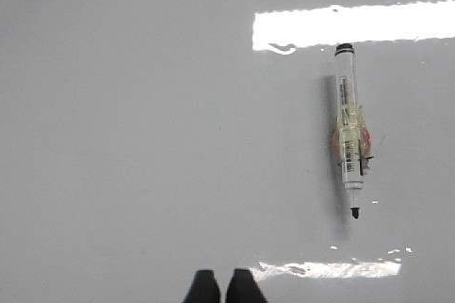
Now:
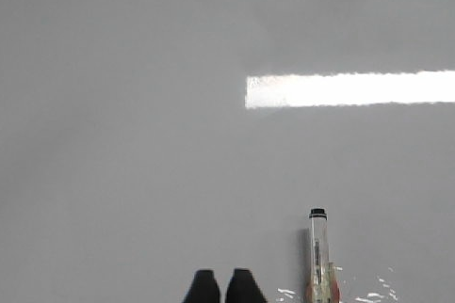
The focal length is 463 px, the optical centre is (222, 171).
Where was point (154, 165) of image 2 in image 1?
[154, 13]
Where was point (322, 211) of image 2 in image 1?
[350, 46]
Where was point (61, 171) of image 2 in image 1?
[48, 22]
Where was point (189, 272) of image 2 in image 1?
[198, 124]
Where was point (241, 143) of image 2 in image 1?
out of view
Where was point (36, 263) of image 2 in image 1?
[24, 118]
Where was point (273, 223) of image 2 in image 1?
[292, 71]
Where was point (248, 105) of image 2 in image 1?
out of view
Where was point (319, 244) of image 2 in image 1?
[347, 81]
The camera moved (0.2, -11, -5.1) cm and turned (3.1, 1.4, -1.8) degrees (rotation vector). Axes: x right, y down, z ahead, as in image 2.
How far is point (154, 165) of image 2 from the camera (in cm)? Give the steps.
Match in image 1: (154, 13)
Lens distortion: small
With the camera's turn undone = (154, 13) rotated by (-3.1, -1.4, 1.8) degrees = (148, 38)
Shift in y = 38 - 165 = -127 px
Pixels from centre = 38 - 171 = -133 px
Depth = (focal length * move down - pixels from centre * move ahead) / shift = (463 * (-11) - (-133) * (-5.1)) / (-127) = (-5093 - 678.3) / (-127) = -5771.3 / (-127) = 45.4 cm
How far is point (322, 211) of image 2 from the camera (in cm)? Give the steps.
Match in image 1: (350, 46)
Lens distortion: small
With the camera's turn undone = (350, 46) rotated by (-3.1, -1.4, 1.8) degrees = (340, 77)
Shift in y = 77 - 211 = -134 px
Pixels from centre = 77 - 171 = -94 px
Depth = (focal length * move down - pixels from centre * move ahead) / shift = (463 * (-11) - (-94) * (-5.1)) / (-134) = (-5093 - 479.4) / (-134) = -5572.4 / (-134) = 41.6 cm
